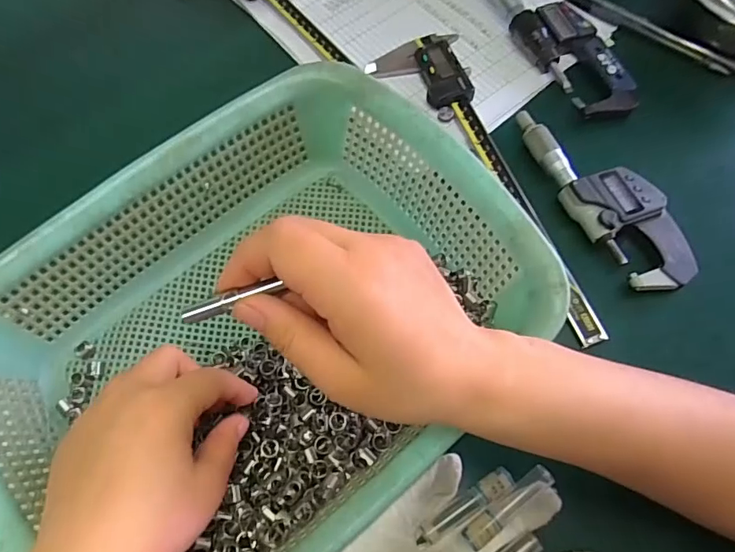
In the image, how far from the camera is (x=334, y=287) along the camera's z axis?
7.15 inches

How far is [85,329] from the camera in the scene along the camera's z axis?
31.2cm

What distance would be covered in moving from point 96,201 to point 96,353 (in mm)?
101

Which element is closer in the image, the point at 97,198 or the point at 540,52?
the point at 97,198

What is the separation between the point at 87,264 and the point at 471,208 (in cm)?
23.0

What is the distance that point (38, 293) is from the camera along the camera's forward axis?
277 millimetres

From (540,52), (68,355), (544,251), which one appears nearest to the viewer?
(544,251)

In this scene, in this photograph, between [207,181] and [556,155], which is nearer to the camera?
[207,181]

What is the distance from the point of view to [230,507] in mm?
254

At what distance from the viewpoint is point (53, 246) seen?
0.267 m

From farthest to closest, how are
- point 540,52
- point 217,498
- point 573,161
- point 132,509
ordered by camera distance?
point 540,52, point 573,161, point 217,498, point 132,509

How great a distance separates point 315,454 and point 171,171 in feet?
0.603

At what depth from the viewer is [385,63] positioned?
1.361ft

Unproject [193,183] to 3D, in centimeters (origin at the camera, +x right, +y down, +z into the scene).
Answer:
(-10.8, -5.7, 30.5)

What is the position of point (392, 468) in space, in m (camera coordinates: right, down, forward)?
(0.011, 0.091, 0.230)

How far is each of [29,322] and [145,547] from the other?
16.4cm

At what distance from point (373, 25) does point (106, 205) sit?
0.283 m

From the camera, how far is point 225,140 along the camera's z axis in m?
0.299

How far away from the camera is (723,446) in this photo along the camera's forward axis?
22.1 centimetres

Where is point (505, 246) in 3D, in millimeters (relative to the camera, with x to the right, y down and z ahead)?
(77, -16, 281)

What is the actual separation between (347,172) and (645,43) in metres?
0.274

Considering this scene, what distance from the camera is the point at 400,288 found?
19.1 cm
